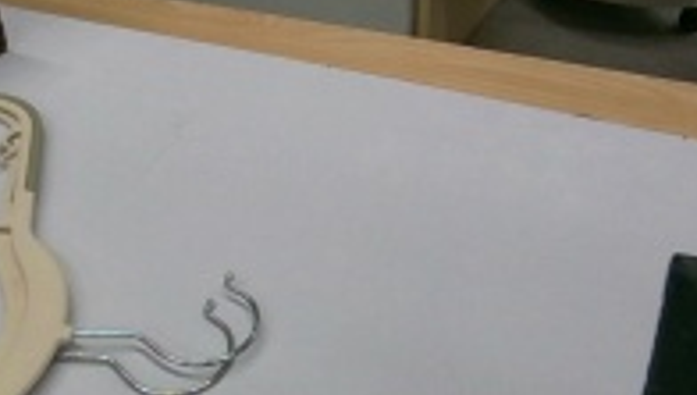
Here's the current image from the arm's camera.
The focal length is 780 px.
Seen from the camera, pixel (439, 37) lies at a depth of 1712 millimetres.
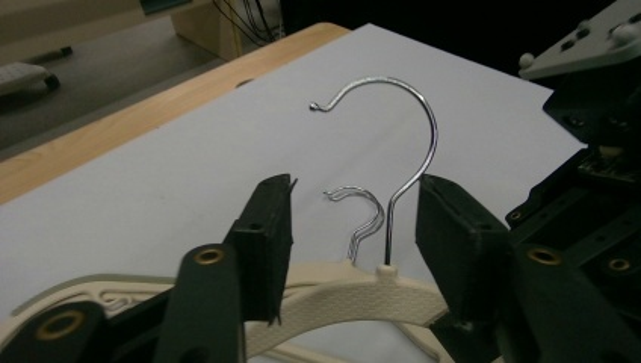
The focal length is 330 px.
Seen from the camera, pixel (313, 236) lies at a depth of 274 millimetres.
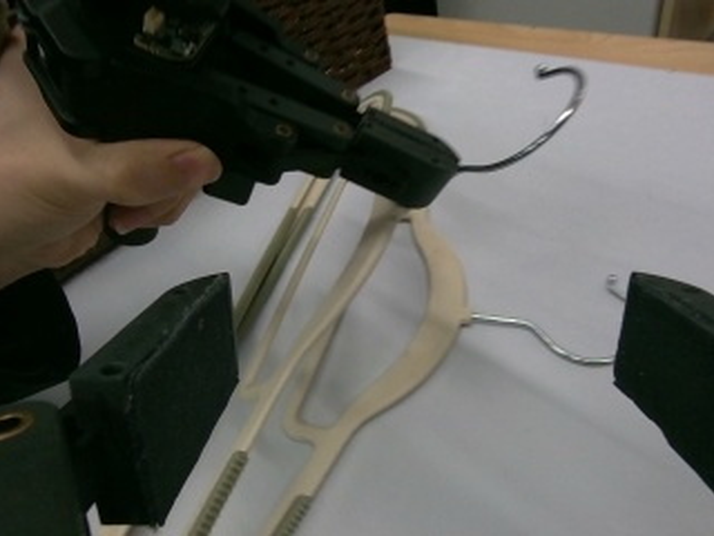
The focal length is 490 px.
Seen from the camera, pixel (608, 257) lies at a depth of 245 millimetres.
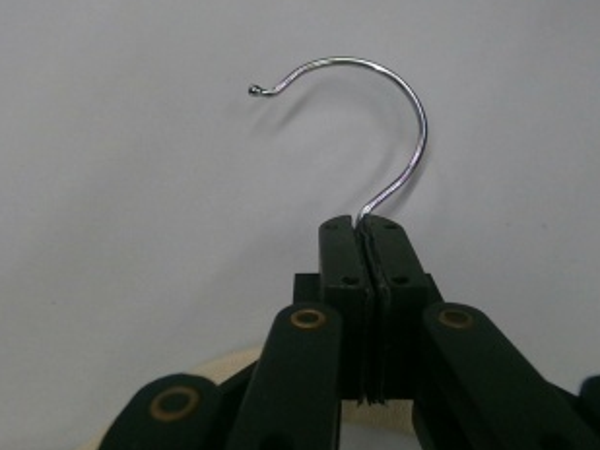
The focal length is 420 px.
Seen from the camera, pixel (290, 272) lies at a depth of 120 millimetres.
